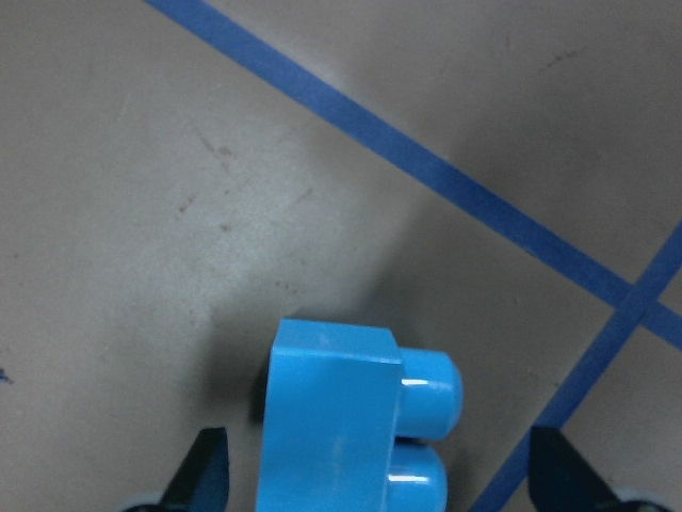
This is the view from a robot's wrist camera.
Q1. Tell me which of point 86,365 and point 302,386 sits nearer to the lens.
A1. point 302,386

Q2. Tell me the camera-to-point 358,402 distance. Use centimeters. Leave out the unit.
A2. 14

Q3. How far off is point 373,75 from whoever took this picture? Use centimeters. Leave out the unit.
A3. 15

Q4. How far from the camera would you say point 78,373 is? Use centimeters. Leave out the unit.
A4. 17

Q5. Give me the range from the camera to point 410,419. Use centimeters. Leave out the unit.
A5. 15

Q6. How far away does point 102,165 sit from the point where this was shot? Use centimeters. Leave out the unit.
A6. 16

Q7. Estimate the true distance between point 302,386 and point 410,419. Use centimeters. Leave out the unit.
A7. 3

